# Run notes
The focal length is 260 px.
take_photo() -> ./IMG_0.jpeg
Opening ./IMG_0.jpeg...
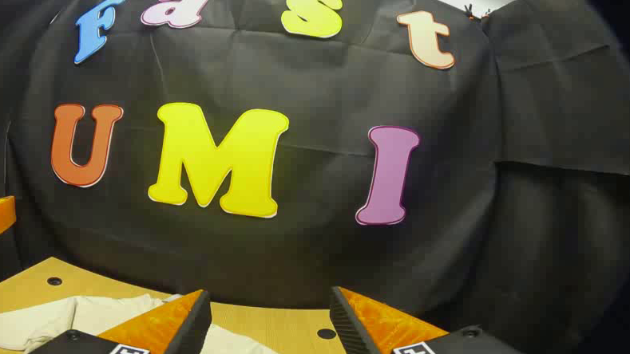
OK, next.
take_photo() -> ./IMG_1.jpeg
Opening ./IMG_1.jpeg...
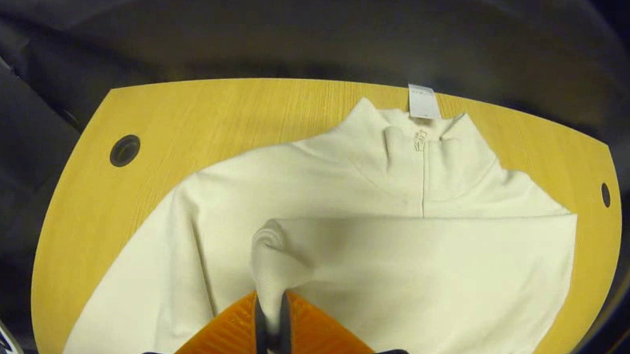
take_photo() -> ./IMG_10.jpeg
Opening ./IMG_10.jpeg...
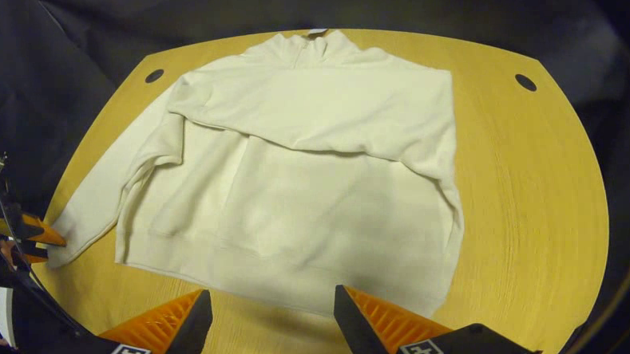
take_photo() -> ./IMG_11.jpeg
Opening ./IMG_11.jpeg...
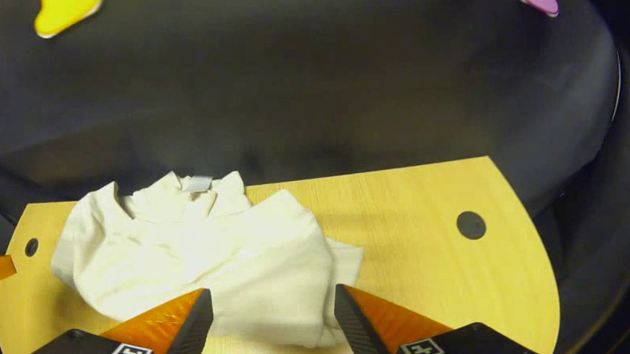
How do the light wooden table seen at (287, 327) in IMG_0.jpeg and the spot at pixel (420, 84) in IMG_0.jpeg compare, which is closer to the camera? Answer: The closer one is the light wooden table seen at (287, 327) in IMG_0.jpeg.
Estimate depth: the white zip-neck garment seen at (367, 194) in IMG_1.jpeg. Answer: That's 241 mm.
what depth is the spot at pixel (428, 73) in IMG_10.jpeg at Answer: Roughly 377 mm from the viewpoint.
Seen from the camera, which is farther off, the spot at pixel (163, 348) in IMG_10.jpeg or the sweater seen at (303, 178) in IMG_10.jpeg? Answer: The farther one is the sweater seen at (303, 178) in IMG_10.jpeg.
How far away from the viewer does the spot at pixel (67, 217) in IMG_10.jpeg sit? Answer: It's 312 mm away.
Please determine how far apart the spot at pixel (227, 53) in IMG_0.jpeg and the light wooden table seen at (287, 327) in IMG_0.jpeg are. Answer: I'd say 943 mm.
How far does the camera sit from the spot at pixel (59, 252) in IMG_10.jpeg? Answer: 274 mm.
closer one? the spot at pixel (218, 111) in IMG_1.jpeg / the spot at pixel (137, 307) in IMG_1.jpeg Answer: The spot at pixel (137, 307) in IMG_1.jpeg, I think.
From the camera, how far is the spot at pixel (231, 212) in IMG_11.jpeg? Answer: Maybe 360 mm.
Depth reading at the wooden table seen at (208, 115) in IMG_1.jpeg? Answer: Estimated at 301 mm.
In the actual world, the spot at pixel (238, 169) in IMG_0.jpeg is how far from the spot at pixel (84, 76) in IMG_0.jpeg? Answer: It's about 650 mm.
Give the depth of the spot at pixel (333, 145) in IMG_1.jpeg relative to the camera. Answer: Estimated at 268 mm.
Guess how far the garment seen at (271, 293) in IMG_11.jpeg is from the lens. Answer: Roughly 274 mm from the viewpoint.
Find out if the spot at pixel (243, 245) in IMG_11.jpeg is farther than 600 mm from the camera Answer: no
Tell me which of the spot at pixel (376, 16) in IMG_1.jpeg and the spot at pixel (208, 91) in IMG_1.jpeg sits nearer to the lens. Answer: Looks like the spot at pixel (376, 16) in IMG_1.jpeg.
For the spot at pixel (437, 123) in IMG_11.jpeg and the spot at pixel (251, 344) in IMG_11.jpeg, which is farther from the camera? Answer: The spot at pixel (437, 123) in IMG_11.jpeg.
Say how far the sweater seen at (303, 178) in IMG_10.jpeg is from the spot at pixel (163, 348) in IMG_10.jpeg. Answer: Just about 258 mm.
